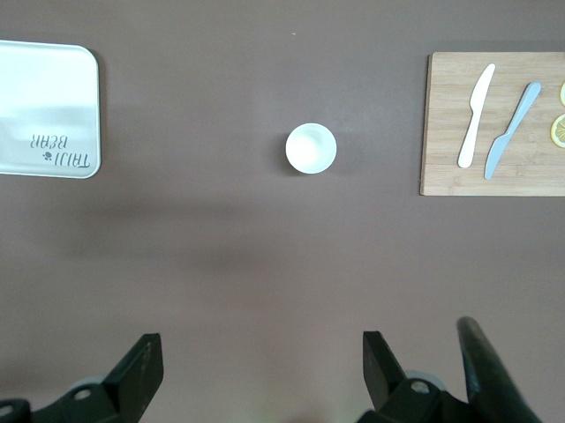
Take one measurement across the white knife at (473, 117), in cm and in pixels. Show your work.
Physical size ≈ 16.8 cm
Opposite edges: (461, 167), (486, 67)
Size in pixels = √((486 - 461)² + (167 - 67)²) = 103 px
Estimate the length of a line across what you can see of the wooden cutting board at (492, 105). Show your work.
Physical size ≈ 23.7 cm
Opposite edges: (492, 53), (492, 195)
Size in pixels = 195 - 53 = 142 px
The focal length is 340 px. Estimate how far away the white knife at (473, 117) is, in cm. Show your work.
Distance from the camera = focal length · physical size / size in pixels = 340 · 16.8 / 103 = 55.5 cm
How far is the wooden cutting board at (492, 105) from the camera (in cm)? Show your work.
Distance from the camera = focal length · physical size / size in pixels = 340 · 23.7 / 142 = 56.7 cm
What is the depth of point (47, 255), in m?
0.630
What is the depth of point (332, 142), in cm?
52.3
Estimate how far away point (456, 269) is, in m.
0.630
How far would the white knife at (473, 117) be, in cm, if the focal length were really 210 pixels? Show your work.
Distance from the camera = focal length · physical size / size in pixels = 210 · 16.8 / 103 = 34.3 cm
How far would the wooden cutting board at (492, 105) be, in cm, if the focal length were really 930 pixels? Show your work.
Distance from the camera = focal length · physical size / size in pixels = 930 · 23.7 / 142 = 155.2 cm
